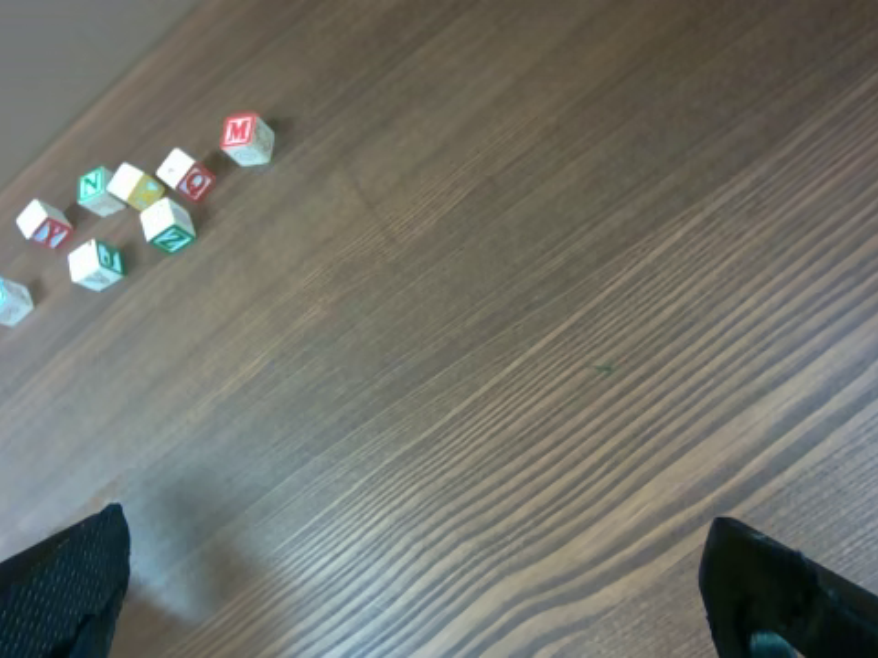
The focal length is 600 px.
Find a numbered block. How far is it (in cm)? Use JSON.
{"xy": [247, 136], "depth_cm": 48.4}
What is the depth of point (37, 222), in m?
0.543
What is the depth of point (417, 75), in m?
0.481
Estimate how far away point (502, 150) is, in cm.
43.6
